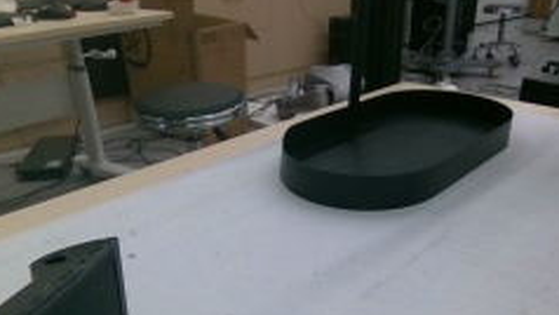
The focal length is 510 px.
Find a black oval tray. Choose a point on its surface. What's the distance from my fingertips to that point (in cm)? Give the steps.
Where the fingertips would meet: pixel (363, 266), depth ≈ 11.4 cm
Black oval tray: pixel (379, 153), depth ≈ 51.2 cm
Forward = object depth - fingertip depth = 51.2 - 11.4 = 39.8 cm
Right of the fingertips ≈ 5.0 cm
Down from the fingertips ≈ -8.6 cm
Total distance = √(forward² + right² + down²) = √(39.8² + 5.0² + (-8.6)²) = 41.0 cm
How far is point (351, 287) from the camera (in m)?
0.32
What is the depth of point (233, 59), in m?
2.27
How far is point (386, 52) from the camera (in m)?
1.51
